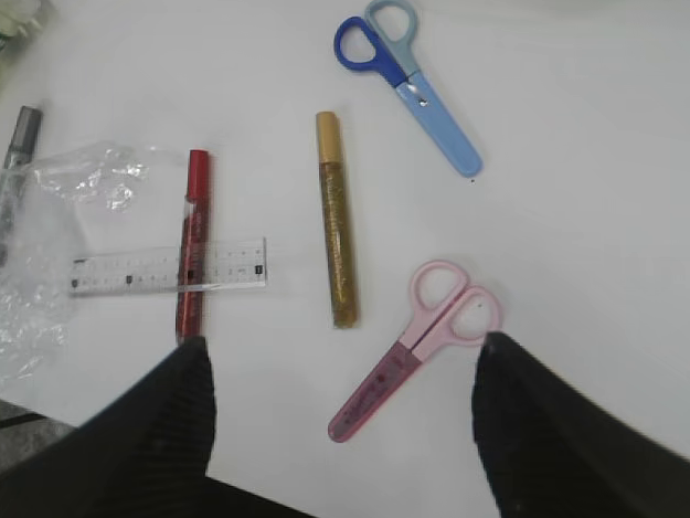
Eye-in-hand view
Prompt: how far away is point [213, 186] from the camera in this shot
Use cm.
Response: ~35.3 centimeters

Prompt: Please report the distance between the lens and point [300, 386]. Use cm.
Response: ~32.8 centimeters

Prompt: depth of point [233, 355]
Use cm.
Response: ~34.2 centimeters

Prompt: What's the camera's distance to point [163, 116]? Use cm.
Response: ~36.7 centimeters

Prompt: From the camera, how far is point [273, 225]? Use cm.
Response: ~34.0 centimeters

